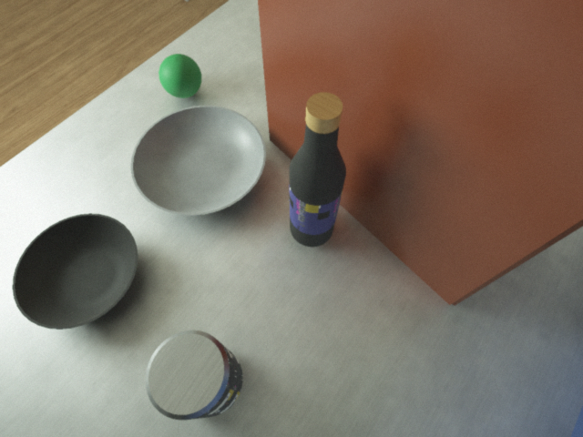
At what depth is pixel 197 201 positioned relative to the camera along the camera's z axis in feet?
1.716

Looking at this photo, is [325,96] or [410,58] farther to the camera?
[325,96]

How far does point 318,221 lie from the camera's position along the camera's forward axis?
430 millimetres

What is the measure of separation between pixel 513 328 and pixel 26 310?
1.882ft

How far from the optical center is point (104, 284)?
1.546 feet

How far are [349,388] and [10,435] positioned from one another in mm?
371

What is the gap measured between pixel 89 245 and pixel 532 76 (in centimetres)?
50.8

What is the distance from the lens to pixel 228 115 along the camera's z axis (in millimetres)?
561

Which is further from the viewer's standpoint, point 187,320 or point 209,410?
point 187,320

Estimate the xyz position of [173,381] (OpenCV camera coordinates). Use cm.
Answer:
(-10.2, 14.2, 32.2)

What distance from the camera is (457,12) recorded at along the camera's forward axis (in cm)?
22.9

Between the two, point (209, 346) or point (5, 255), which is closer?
point (209, 346)

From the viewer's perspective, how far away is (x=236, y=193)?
51.9 cm

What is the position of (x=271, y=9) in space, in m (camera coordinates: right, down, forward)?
(-0.021, -0.210, 0.372)

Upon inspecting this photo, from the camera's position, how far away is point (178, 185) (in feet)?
1.765

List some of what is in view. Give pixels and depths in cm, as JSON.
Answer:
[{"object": "bowl", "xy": [75, 271], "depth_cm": 47.9}, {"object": "ball", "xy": [179, 76], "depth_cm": 56.6}, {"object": "can", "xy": [193, 376], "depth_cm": 32.4}, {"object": "bottle", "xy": [317, 173], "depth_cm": 35.7}]

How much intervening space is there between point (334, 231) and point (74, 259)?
34.7 cm

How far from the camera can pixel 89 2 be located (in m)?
1.725
